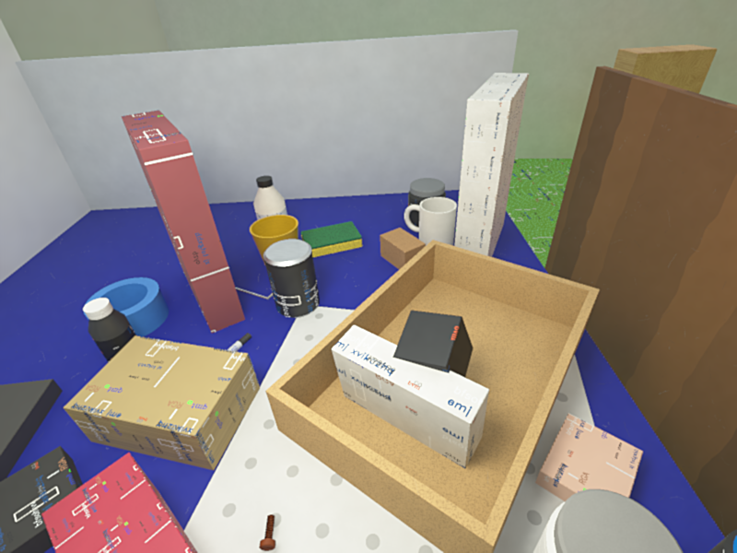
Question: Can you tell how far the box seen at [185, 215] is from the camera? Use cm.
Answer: 51.3 centimetres

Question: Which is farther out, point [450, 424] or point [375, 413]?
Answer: Point [375, 413]

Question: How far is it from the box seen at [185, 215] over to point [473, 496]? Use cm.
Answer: 47.5 centimetres

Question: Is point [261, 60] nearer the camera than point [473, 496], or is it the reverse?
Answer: Point [473, 496]

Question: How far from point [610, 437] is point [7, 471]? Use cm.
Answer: 67.3 centimetres

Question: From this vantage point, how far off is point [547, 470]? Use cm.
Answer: 39.4 centimetres

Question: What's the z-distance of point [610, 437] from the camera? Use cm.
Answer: 41.9 centimetres

